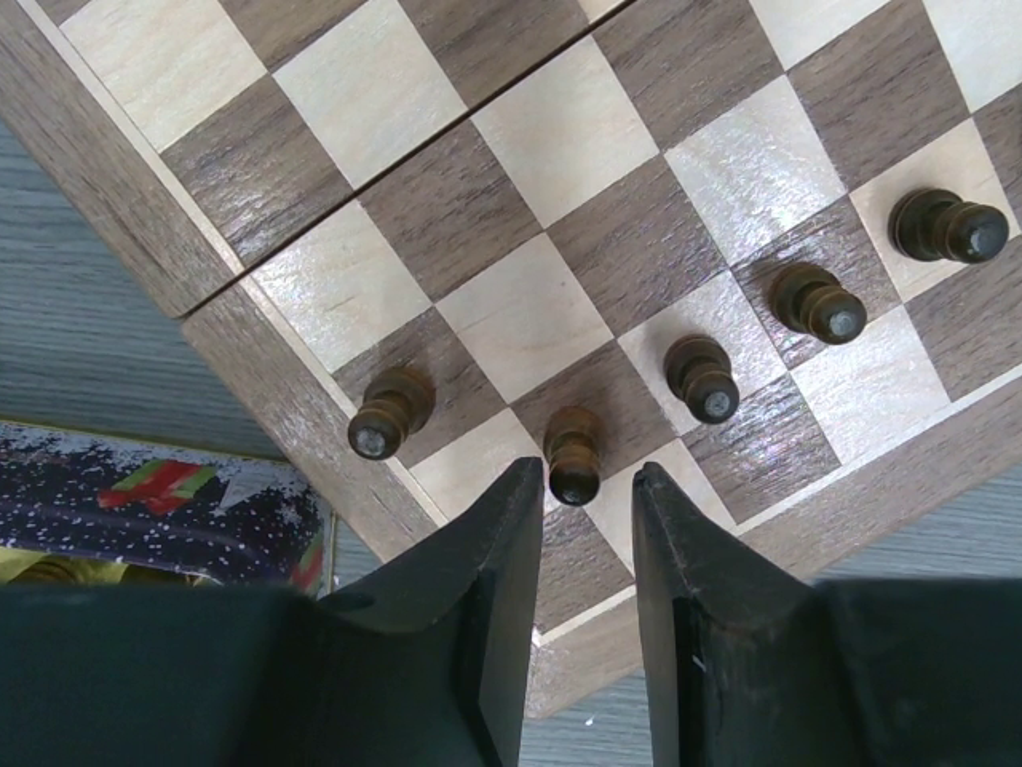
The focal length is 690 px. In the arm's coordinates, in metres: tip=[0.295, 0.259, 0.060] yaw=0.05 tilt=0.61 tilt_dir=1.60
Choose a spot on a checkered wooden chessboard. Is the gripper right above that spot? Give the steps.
Checkered wooden chessboard: at (578, 227)
Going straight down, the gripper lands at: (582, 475)
Error right in the picture ≈ 0.000 m
Error up in the picture ≈ 0.051 m
Picture right, in the arm's axes = (cos(yaw), sin(yaw)) = (cos(0.05), sin(0.05)) = (0.999, 0.050)
Picture up, in the arm's axes = (-sin(yaw), cos(yaw)) = (-0.050, 0.999)
Move = error right × picture right + error up × picture up = 0.000 × (0.999, 0.050) + 0.051 × (-0.050, 0.999) = (-0.003, 0.051) m
Goal = tip + move = (0.295, 0.259) + (-0.003, 0.051) = (0.292, 0.310) m
Distance to move = √((-0.003)² + 0.051²) = 0.051 m
Lined up (within 0.02 m)? 0.051 ≥ 0.02, so no
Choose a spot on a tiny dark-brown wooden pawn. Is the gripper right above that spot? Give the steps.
Tiny dark-brown wooden pawn: at (392, 416)
Going straight down, the gripper lands at: (582, 475)
Error right in the picture ≈ -0.039 m
Error up in the picture ≈ 0.014 m
Picture right, in the arm's axes = (cos(yaw), sin(yaw)) = (cos(0.05), sin(0.05)) = (0.999, 0.050)
Picture up, in the arm's axes = (-sin(yaw), cos(yaw)) = (-0.050, 0.999)
Move = error right × picture right + error up × picture up = -0.039 × (0.999, 0.050) + 0.014 × (-0.050, 0.999) = (-0.040, 0.012) m
Goal = tip + move = (0.295, 0.259) + (-0.040, 0.012) = (0.255, 0.271) m
Distance to move = √((-0.040)² + 0.012²) = 0.042 m
Lined up (within 0.02 m)? 0.042 ≥ 0.02, so no
